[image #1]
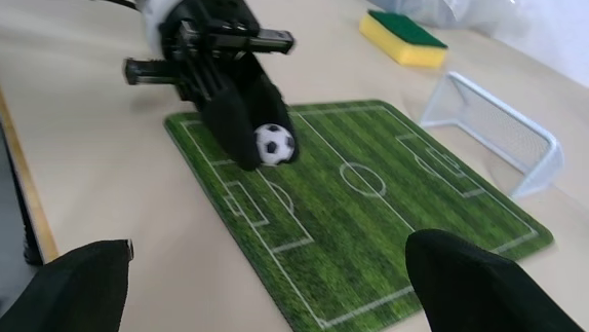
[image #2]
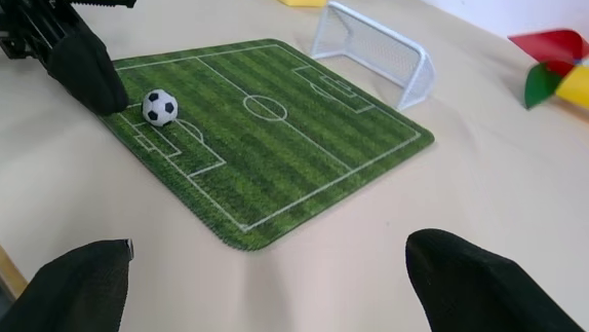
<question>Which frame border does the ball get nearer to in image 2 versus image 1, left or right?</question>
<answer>left</answer>
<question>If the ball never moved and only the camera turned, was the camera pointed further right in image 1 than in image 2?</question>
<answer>no</answer>
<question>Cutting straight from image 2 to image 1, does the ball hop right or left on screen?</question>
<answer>right</answer>
